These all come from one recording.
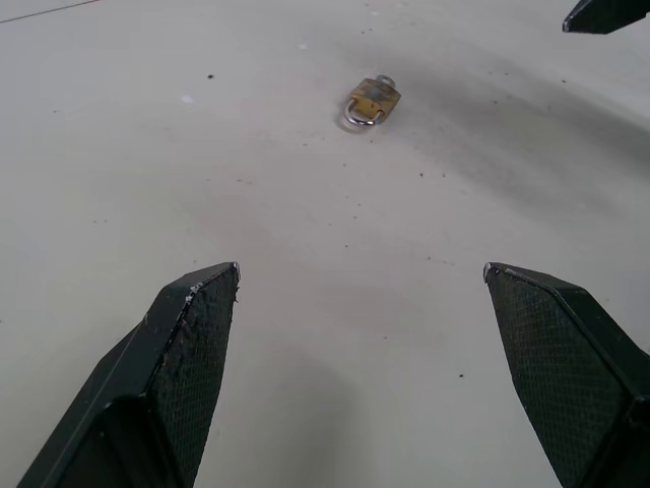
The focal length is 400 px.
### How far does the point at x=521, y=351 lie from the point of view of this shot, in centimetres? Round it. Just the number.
8

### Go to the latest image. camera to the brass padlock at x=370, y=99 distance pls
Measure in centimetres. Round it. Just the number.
21

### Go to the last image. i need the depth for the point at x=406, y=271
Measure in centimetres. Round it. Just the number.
16

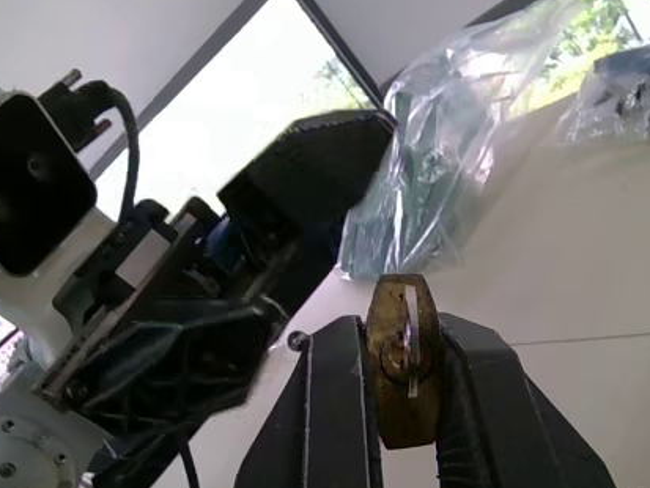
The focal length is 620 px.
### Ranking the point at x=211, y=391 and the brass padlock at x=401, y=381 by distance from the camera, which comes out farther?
point at x=211, y=391

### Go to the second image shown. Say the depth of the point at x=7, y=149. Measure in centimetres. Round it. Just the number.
18

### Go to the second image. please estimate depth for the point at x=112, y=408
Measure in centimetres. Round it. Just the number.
15

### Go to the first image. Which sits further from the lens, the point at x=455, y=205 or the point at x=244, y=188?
point at x=455, y=205

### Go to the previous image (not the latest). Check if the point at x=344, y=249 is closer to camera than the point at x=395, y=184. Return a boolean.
true

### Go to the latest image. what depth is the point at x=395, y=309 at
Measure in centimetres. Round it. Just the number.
10

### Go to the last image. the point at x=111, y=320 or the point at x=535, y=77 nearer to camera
point at x=111, y=320

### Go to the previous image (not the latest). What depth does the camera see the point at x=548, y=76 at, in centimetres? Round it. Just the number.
30

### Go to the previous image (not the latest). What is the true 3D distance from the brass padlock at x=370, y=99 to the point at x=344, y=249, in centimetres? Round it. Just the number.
10

